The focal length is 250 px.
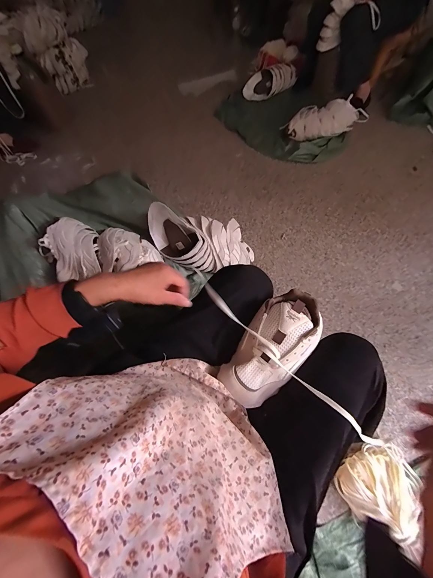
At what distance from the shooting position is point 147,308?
0.72 m

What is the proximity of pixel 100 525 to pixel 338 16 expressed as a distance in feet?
6.25

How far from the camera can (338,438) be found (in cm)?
36.7

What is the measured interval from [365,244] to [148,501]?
1.11 metres

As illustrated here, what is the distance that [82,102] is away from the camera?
146.3 centimetres

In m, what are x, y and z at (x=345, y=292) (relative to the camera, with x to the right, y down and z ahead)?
(0.476, 0.013, 0.916)

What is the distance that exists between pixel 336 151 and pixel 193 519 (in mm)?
1553

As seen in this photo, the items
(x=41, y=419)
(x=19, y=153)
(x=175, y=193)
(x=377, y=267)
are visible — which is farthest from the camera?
(x=19, y=153)

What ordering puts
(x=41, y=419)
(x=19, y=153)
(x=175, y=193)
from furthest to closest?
1. (x=19, y=153)
2. (x=175, y=193)
3. (x=41, y=419)

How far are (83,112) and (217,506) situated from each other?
6.068 feet

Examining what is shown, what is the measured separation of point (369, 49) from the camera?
1.31 m

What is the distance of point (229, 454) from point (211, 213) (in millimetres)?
1004

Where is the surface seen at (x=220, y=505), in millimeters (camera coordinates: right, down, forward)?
(3, 194, 222)

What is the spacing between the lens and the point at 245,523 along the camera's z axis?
0.26m

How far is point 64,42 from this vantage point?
4.744ft

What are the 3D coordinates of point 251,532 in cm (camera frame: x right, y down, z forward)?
(3.5, 24.8, 25.3)

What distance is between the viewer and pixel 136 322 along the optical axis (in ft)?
2.33

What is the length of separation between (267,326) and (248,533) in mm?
247

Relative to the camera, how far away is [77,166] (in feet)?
4.23

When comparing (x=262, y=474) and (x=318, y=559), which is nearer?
(x=262, y=474)

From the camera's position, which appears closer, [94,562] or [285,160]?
[94,562]

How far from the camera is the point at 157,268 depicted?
0.39m
